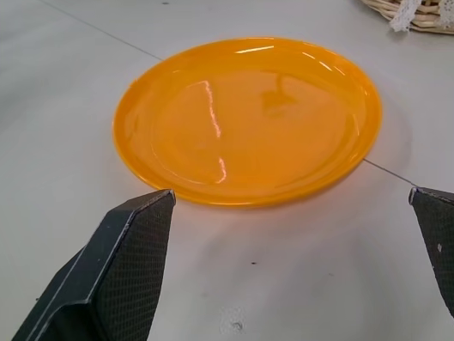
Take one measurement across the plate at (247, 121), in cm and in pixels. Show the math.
Real size ≈ 19.7 cm
Endpoints: (114, 121), (380, 121)
Size in the image = 380 − 114 = 266 px
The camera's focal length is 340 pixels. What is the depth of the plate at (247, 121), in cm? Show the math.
Distance from the camera = focal length × real size ÷ size in the image = 340 × 19.7 ÷ 266 = 25.2 cm
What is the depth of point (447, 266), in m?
0.084
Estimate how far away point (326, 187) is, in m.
0.201
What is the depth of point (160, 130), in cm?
26.7
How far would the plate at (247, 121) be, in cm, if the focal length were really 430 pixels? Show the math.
Distance from the camera = focal length × real size ÷ size in the image = 430 × 19.7 ÷ 266 = 31.8 cm
